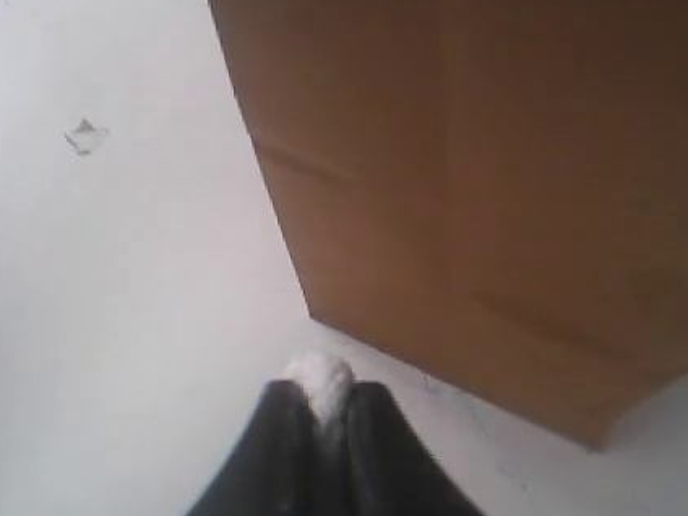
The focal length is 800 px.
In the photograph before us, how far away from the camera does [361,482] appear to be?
8.9 cm

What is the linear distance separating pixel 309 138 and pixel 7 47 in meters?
0.364

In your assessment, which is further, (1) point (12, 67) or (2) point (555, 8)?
(1) point (12, 67)

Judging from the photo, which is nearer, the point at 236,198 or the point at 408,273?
the point at 408,273

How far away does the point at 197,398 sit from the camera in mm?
385

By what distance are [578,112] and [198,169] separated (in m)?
0.308

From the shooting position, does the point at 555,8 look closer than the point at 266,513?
No

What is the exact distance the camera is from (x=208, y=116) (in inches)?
18.60

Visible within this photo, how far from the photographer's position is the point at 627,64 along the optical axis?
159 millimetres

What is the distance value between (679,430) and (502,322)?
0.403 ft

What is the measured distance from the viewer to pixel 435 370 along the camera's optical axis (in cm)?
36.7

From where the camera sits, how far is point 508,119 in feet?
0.621

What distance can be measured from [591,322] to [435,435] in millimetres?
128

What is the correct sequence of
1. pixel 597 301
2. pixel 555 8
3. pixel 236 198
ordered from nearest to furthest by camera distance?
pixel 555 8, pixel 597 301, pixel 236 198

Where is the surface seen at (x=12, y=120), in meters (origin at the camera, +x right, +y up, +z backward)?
(-0.205, 0.085, -0.487)

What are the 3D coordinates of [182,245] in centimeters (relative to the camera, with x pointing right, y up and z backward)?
(-8.7, 0.7, -42.9)

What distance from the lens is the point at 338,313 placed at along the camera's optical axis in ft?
1.206

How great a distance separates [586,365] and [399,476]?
0.702 feet

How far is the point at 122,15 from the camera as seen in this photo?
52.3 cm

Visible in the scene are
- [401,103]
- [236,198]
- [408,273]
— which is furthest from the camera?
[236,198]

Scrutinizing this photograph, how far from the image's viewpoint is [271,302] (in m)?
0.406

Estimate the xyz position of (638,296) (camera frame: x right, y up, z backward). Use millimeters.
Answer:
(84, -11, -233)

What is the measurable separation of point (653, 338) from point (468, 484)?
0.130m
